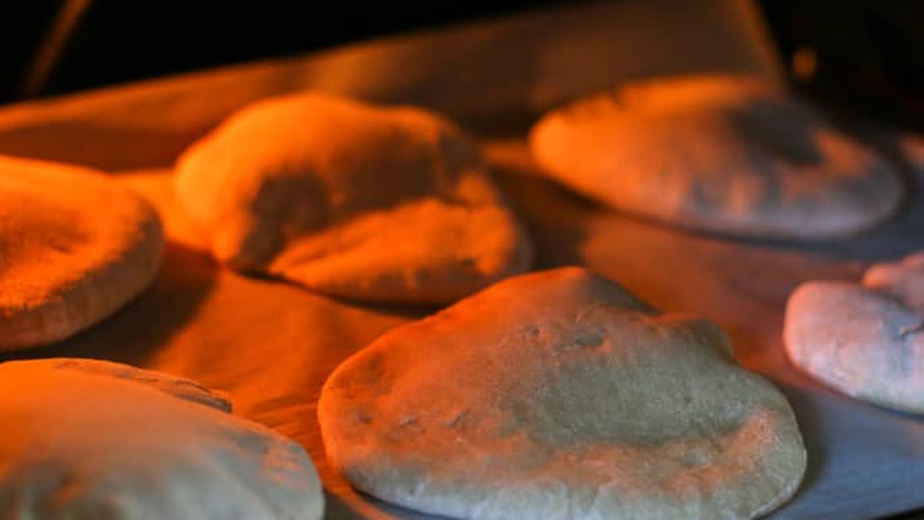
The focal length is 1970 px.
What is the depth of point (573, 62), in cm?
80.2
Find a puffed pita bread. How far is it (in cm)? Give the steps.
Location: (562, 415)
Opposite edges: (322, 395), (799, 437)
Apparent size = √((799 − 322)² + (437 − 395)²) = 479 px
Real size ≈ 14.0 cm
Distance from the camera = focal length × real size / apparent size = 1970 × 14.0 / 479 = 57.6 cm
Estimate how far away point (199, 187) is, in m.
0.69
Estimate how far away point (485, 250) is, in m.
0.67
